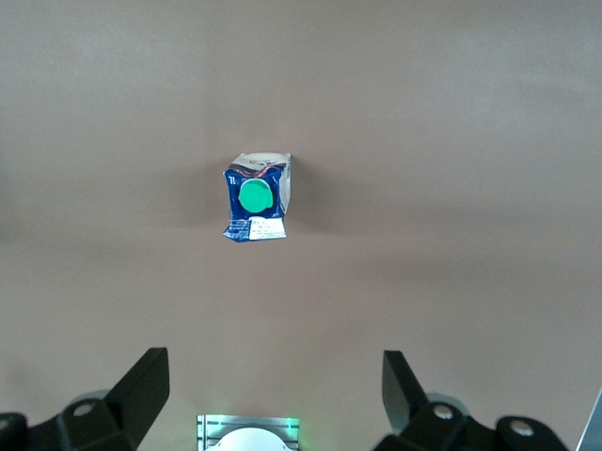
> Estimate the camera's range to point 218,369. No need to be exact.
~66 cm
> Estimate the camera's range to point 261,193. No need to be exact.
~36 cm
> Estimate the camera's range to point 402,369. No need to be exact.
~13 cm
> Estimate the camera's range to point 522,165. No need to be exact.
~56 cm
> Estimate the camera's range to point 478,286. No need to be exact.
~62 cm
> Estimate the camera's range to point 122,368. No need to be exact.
~65 cm
